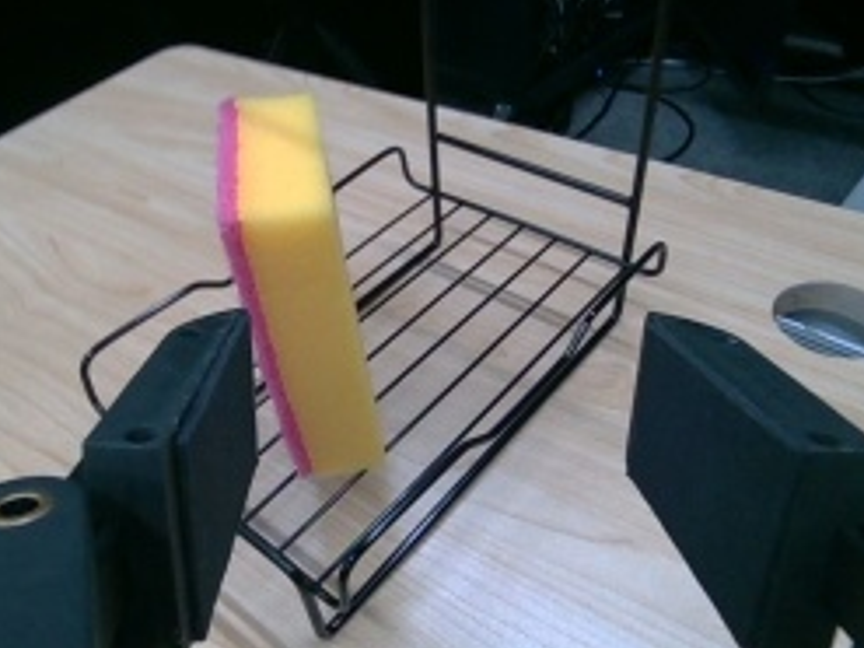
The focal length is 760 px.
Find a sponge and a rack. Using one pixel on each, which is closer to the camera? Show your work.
Sponge: at (278, 218), depth ~ 18.9 cm
Rack: at (491, 299), depth ~ 37.1 cm
Comparison: 18.9 < 37.1
Closer to the camera: sponge
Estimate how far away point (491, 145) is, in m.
0.48
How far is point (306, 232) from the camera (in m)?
0.19
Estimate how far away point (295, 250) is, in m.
0.19
